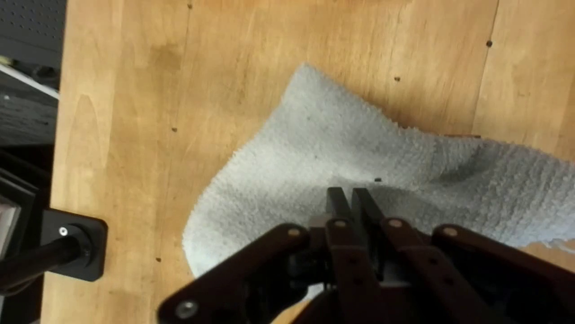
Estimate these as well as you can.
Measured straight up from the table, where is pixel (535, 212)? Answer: 17.1 cm
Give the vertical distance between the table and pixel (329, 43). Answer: 0.0 cm
